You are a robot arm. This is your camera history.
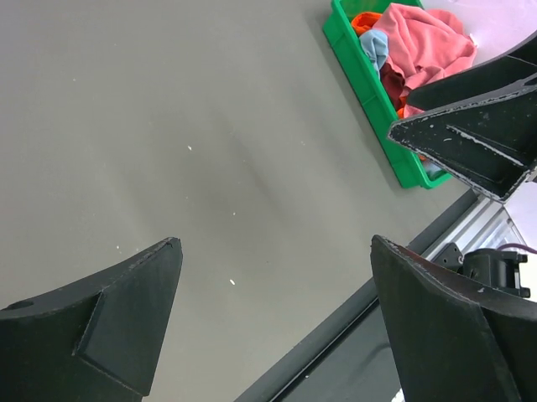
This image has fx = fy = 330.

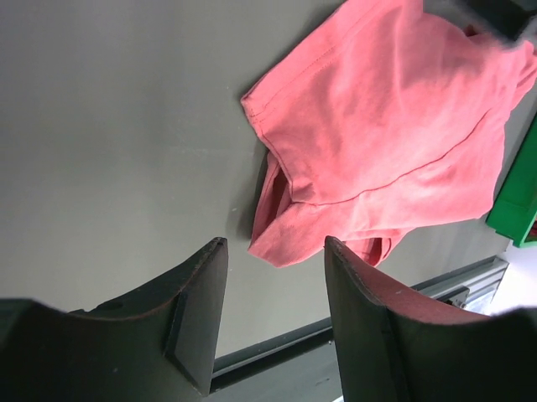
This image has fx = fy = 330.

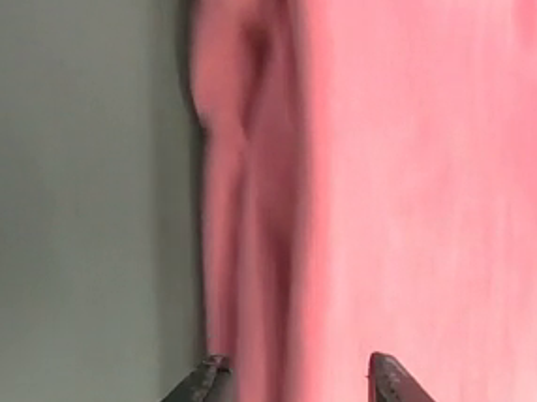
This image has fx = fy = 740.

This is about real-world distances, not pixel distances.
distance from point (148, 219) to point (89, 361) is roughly 4.2 cm
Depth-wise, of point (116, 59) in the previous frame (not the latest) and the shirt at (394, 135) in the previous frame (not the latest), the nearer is point (116, 59) in the previous frame (not the latest).
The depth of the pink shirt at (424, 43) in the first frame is 55.7 cm.
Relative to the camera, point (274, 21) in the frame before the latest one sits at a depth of 20.1 cm.
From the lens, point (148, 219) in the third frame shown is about 20.1 cm away.
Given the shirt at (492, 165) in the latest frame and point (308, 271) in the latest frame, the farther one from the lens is the shirt at (492, 165) in the latest frame.
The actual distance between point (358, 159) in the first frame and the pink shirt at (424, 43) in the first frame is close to 22.7 cm.
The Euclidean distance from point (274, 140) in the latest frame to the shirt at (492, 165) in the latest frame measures 9.9 cm.
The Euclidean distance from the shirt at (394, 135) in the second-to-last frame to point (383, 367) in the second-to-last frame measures 20.7 cm.
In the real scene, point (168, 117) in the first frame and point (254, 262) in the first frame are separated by 22.8 cm, point to point.
